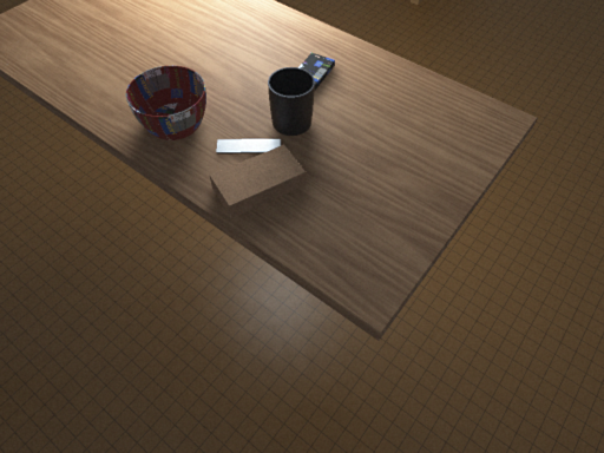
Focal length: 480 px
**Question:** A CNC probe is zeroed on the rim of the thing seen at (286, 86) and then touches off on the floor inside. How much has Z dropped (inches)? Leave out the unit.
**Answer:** 4

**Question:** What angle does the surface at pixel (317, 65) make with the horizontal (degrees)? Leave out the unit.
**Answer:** 0

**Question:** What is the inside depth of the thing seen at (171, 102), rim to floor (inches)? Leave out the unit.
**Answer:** 3

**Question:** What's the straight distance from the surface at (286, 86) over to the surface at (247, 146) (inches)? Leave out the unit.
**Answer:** 6

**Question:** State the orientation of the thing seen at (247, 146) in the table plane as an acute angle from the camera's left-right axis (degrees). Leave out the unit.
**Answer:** 2

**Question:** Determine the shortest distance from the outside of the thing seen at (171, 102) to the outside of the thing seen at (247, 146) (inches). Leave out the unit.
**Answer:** 2

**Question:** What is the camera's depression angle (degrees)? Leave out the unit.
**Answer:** 55

